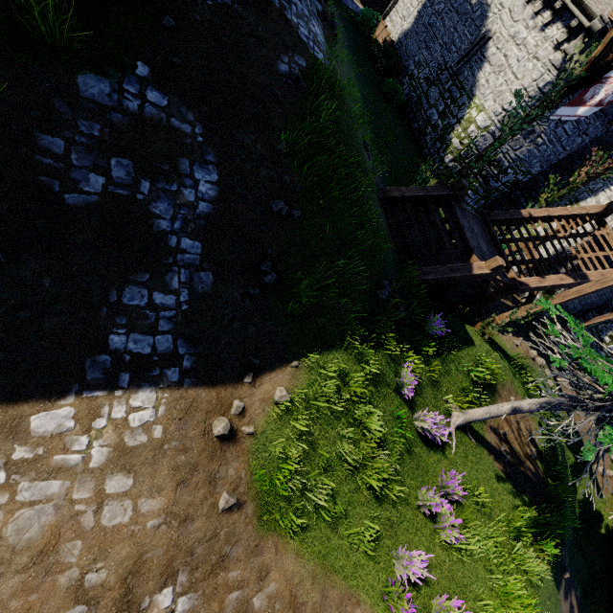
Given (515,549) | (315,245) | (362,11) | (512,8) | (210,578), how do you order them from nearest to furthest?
1. (210,578)
2. (315,245)
3. (515,549)
4. (512,8)
5. (362,11)

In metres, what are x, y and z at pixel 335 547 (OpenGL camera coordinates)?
(0.52, -4.26, -5.41)

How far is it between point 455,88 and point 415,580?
904 inches

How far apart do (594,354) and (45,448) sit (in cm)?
846

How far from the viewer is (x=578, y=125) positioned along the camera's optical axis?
1511cm

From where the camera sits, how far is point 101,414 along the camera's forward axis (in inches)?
159

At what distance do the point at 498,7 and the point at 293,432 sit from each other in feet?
79.0

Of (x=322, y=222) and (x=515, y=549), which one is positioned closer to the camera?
(x=322, y=222)

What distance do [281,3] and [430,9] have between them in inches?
798

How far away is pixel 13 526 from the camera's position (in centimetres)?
332

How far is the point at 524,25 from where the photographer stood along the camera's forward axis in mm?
15508

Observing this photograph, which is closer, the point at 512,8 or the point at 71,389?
the point at 71,389

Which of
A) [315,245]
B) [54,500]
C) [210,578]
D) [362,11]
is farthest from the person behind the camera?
[362,11]

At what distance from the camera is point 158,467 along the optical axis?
420 centimetres

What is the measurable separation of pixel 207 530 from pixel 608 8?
22.3m

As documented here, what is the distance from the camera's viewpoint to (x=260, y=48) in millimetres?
6309

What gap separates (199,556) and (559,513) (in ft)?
34.9

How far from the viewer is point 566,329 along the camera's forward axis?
43.6 ft

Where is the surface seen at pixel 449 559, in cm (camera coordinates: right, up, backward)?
(293, -518, -627)

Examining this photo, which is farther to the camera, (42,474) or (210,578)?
(210,578)

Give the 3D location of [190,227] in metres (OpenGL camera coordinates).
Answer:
(-1.92, 1.30, -5.05)

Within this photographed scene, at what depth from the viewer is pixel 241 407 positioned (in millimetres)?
5164

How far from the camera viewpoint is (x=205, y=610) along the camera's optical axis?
410 cm
